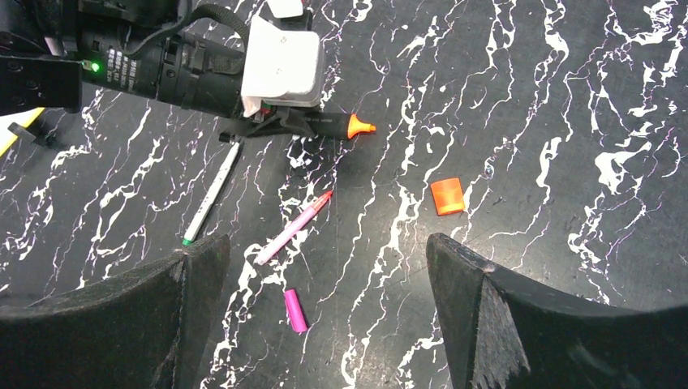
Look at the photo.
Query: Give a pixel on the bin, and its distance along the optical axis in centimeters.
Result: not visible
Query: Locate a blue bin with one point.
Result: not in view
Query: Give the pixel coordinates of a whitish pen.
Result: [210, 194]
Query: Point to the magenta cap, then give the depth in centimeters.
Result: [295, 310], 34.3 cm
